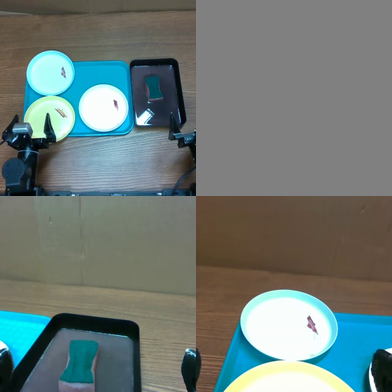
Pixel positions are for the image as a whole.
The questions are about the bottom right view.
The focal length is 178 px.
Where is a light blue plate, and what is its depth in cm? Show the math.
Pixel: (288, 324)
Endpoints: (241, 325), (337, 325)
Span in pixels = 337 - 241 = 96 px
Real span ≈ 18.4 cm
Distance from the camera = focal length * real span / span in pixels = 178 * 18.4 / 96 = 34.1 cm
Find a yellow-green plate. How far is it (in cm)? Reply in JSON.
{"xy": [288, 378], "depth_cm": 25.5}
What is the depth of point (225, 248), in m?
0.60
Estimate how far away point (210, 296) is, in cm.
44.4
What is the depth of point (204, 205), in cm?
52.9
